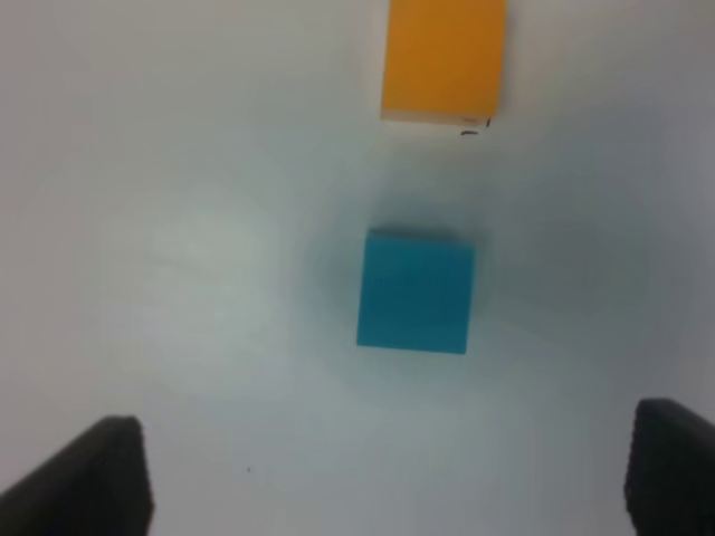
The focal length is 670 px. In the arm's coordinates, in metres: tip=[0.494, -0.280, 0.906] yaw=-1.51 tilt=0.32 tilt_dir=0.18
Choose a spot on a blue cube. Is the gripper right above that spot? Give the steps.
Blue cube: pixel (416, 290)
Going straight down, the gripper lands at: (380, 332)
Error right in the picture ≈ 0.012 m
Error up in the picture ≈ 0.015 m
Picture right, in the arm's axes = (cos(yaw), sin(yaw)) = (cos(-1.51), sin(-1.51)) = (0.061, -0.998)
Picture up, in the arm's axes = (-sin(yaw), cos(yaw)) = (0.998, 0.061)
Move = error right · picture right + error up · picture up = 0.012 · (0.061, -0.998) + 0.015 · (0.998, 0.061) = (0.016, -0.011) m
Goal = tip + move = (0.494, -0.280) + (0.016, -0.011) = (0.510, -0.291) m
Length of the move = √(0.016² + (-0.011)²) = 0.019 m
Lined up (within 0.02 m)? 0.019 < 0.02, so yes
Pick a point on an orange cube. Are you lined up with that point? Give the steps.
Orange cube: pixel (444, 57)
Going straight down, the gripper lands at: (380, 332)
Error right in the picture ≈ 0.021 m
Error up in the picture ≈ 0.095 m
Picture right, in the arm's axes = (cos(yaw), sin(yaw)) = (cos(-1.51), sin(-1.51)) = (0.061, -0.998)
Picture up, in the arm's axes = (-sin(yaw), cos(yaw)) = (0.998, 0.061)
Move = error right · picture right + error up · picture up = 0.021 · (0.061, -0.998) + 0.095 · (0.998, 0.061) = (0.096, -0.015) m
Goal = tip + move = (0.494, -0.280) + (0.096, -0.015) = (0.590, -0.295) m
Length of the move = √(0.096² + (-0.015)²) = 0.097 m
Lined up (within 0.02 m)? 0.097 ≥ 0.02, so no
